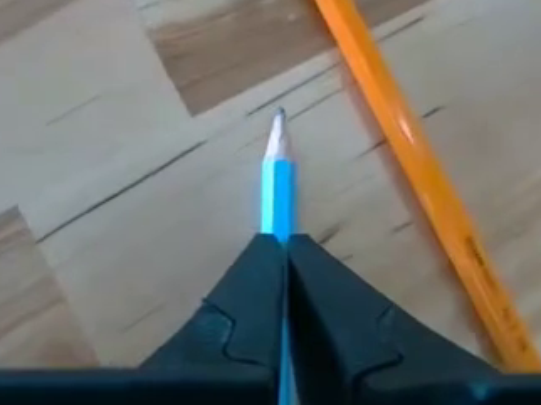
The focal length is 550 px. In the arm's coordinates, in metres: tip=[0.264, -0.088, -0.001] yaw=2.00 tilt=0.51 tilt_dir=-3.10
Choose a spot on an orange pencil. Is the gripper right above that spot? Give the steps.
Orange pencil: at (385, 115)
Where the gripper would land: (277, 262)
Offset right in the image ≈ 0.024 m
Offset up in the image ≈ 0.032 m
Image right, in the arm's axes = (cos(yaw), sin(yaw)) = (cos(2.00), sin(2.00)) = (-0.416, 0.909)
Image up, in the arm's axes = (-sin(yaw), cos(yaw)) = (-0.909, -0.416)
Move = offset right × image right + offset up × image up = 0.024 × (-0.416, 0.909) + 0.032 × (-0.909, -0.416) = (-0.039, 0.009) m
Target = tip + move = (0.264, -0.088) + (-0.039, 0.009) = (0.225, -0.079) m
Length of the move = √((-0.039)² + 0.009²) = 0.040 m
Lined up (within 0.02 m)? 0.040 ≥ 0.02, so no
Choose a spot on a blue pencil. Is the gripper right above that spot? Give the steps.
Blue pencil: at (274, 185)
Where the gripper would land: (277, 262)
Offset right in the image ≈ -0.001 m
Offset up in the image ≈ 0.016 m
Image right, in the arm's axes = (cos(yaw), sin(yaw)) = (cos(2.00), sin(2.00)) = (-0.416, 0.909)
Image up, in the arm's axes = (-sin(yaw), cos(yaw)) = (-0.909, -0.416)
Move = offset right × image right + offset up × image up = -0.001 × (-0.416, 0.909) + 0.016 × (-0.909, -0.416) = (-0.014, -0.008) m
Target = tip + move = (0.264, -0.088) + (-0.014, -0.008) = (0.250, -0.096) m
Length of the move = √((-0.014)² + (-0.008)²) = 0.016 m
Lined up (within 0.02 m)? 0.016 < 0.02, so yes
